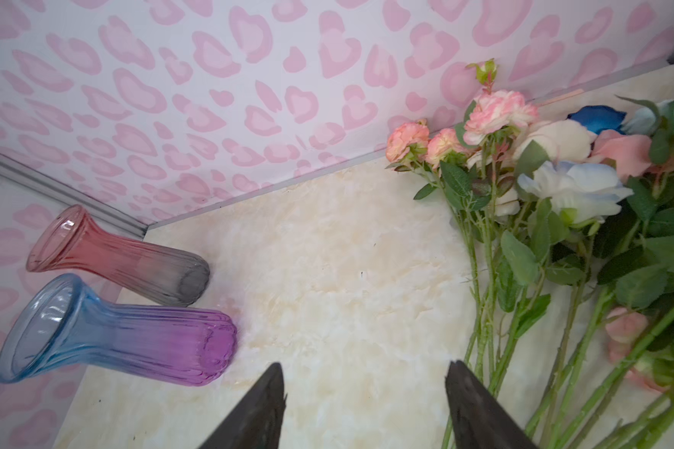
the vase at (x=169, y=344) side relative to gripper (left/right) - Left.
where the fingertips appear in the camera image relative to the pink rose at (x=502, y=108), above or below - Below.
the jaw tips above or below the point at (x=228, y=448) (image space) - Above.
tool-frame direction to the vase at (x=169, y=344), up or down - Down.
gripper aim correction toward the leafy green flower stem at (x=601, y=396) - 7.9 in right / 4.9 in down.
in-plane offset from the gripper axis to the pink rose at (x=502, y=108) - 6.2 in right / 2.8 in up.
